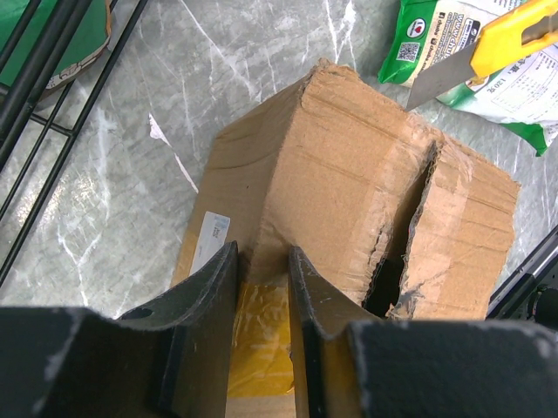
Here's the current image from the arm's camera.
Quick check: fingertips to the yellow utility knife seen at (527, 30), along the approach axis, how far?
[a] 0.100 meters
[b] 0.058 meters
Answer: [b] 0.058 meters
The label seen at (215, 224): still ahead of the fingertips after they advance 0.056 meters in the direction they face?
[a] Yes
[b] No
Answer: [b] No
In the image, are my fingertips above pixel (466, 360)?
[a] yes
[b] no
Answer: [a] yes
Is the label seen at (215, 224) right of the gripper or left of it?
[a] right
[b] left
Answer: [b] left
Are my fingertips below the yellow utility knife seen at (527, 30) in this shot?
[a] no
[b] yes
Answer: [b] yes
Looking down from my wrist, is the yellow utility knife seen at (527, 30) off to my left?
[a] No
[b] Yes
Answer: [a] No
